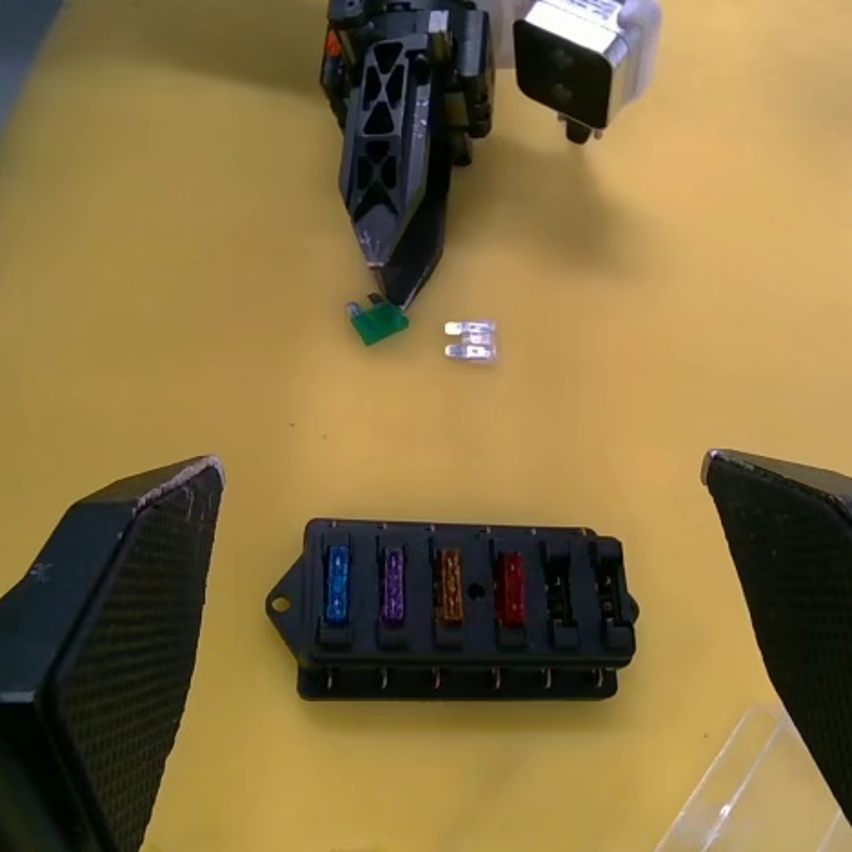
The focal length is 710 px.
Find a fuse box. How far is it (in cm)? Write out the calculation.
Location: (455, 609)
Edge pixels: (267, 609), (636, 609)
Size in pixels = 636 - 267 = 369 px
Physical size ≈ 10.2 cm
Distance = focal length × physical size / size in pixels = 710 × 10.2 / 369 = 19.6 cm
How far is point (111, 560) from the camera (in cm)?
6.7
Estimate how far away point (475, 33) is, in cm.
24.7
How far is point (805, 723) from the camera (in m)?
0.079
